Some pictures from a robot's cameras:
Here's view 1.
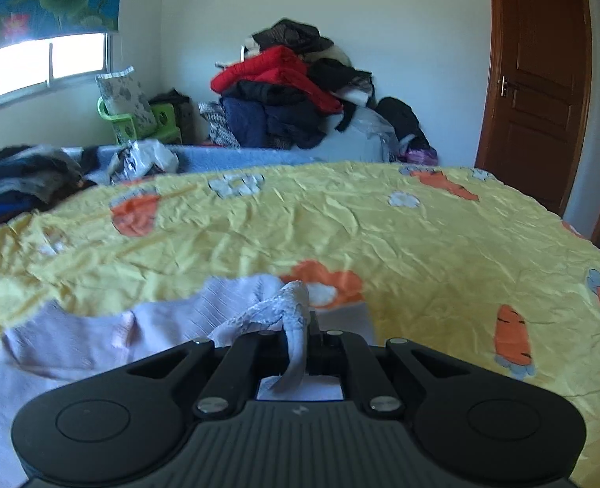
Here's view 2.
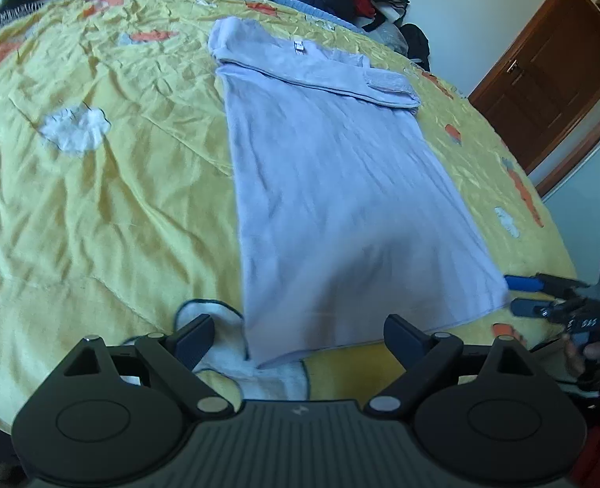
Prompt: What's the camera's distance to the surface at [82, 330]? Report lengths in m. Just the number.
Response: 0.115

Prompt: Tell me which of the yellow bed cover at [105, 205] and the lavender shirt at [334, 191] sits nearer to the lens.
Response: yellow bed cover

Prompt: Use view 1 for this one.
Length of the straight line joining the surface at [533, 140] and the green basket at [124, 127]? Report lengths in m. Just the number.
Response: 2.786

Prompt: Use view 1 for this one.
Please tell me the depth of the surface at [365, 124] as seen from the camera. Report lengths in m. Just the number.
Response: 1.481

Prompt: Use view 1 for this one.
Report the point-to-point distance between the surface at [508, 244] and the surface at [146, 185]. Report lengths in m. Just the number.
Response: 0.646

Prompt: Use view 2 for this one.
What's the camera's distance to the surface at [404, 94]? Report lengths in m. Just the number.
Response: 0.419

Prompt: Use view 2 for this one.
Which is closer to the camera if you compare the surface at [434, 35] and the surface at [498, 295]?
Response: surface at [498, 295]

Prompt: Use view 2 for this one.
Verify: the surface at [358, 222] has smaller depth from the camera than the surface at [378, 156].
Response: Yep.

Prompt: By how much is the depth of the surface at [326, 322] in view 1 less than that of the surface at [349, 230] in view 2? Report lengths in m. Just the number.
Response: 0.031

